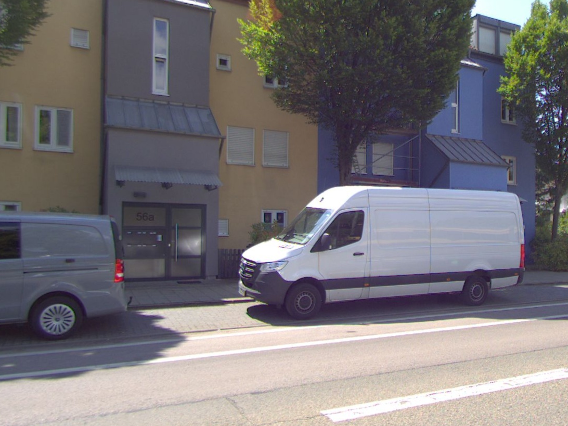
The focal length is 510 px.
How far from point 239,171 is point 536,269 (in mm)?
11145

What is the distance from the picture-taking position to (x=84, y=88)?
1657cm

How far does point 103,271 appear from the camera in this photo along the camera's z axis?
891 centimetres

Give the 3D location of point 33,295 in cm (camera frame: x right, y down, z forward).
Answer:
(-386, 125, 875)

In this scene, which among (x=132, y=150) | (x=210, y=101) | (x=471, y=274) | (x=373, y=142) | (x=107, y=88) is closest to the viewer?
(x=471, y=274)

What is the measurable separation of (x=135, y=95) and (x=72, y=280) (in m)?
8.51

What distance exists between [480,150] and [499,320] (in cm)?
1278

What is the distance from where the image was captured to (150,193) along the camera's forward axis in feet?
48.1

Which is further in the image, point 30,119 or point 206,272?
point 30,119

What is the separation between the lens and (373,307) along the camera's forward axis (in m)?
10.9

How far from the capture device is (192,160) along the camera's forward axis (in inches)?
593

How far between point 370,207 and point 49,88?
35.4 ft

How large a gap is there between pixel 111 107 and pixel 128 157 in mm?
1588

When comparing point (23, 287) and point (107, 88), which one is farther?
point (107, 88)

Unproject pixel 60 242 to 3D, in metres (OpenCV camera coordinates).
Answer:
(-3.45, 0.45, 8.73)

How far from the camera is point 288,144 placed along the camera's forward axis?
18.8 meters

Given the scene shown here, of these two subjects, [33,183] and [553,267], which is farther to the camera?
[553,267]

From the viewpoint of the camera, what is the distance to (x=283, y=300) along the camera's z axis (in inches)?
393

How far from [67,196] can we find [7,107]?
2.91 meters

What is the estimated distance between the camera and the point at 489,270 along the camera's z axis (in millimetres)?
11644

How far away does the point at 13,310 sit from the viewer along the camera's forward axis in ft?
28.0

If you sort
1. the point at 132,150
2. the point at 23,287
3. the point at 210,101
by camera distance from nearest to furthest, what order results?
the point at 23,287
the point at 132,150
the point at 210,101

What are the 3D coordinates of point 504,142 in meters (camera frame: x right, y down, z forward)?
(10.17, -3.14, 22.44)
